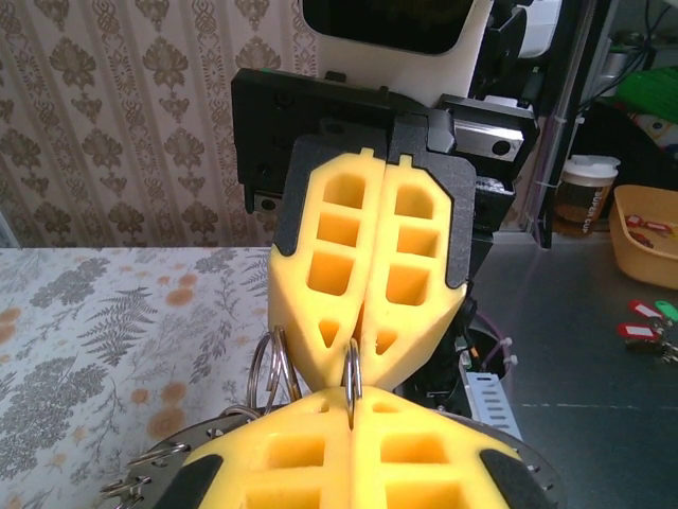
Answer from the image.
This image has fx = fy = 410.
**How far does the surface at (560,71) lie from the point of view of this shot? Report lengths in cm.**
62 centimeters

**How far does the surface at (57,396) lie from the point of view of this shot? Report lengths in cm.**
48 centimeters

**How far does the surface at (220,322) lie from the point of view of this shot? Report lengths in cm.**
58 centimeters

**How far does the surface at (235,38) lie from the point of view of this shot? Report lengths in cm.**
60 centimeters

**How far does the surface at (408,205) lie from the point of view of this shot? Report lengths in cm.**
12 centimeters

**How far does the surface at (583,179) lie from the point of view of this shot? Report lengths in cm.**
70 centimeters

